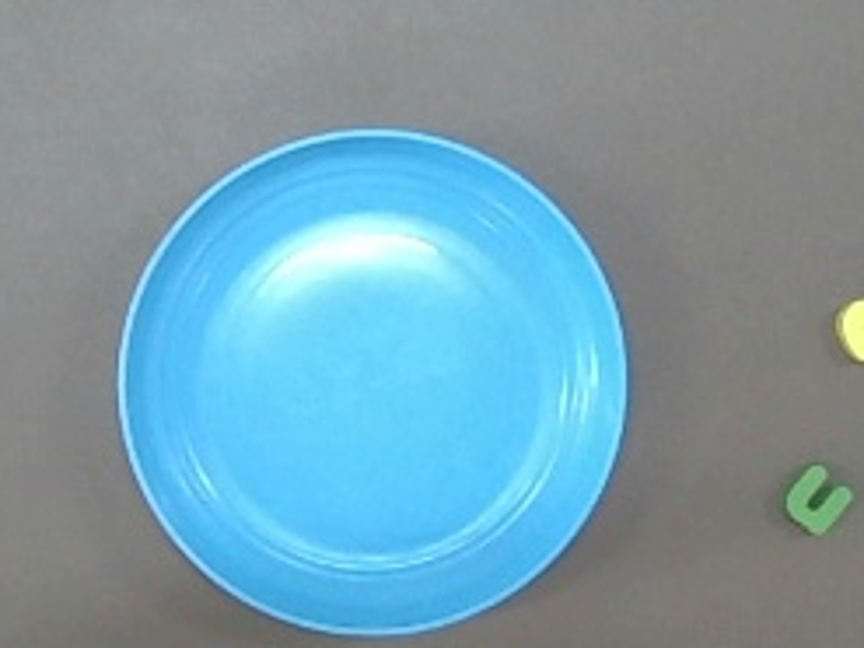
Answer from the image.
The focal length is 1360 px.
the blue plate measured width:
20 centimeters.
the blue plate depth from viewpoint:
54 centimeters.
